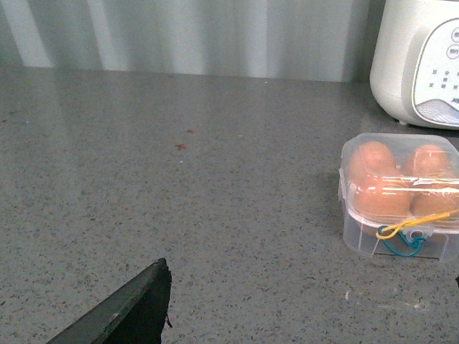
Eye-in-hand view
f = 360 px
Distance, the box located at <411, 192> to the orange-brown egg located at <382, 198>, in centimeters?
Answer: It's about 2 cm.
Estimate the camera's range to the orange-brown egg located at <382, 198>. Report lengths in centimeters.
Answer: The orange-brown egg located at <382, 198> sits about 25 cm away.
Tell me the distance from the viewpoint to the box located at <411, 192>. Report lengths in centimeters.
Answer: It's 25 cm away.
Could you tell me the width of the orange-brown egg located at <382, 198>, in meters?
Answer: 0.04 m or so.
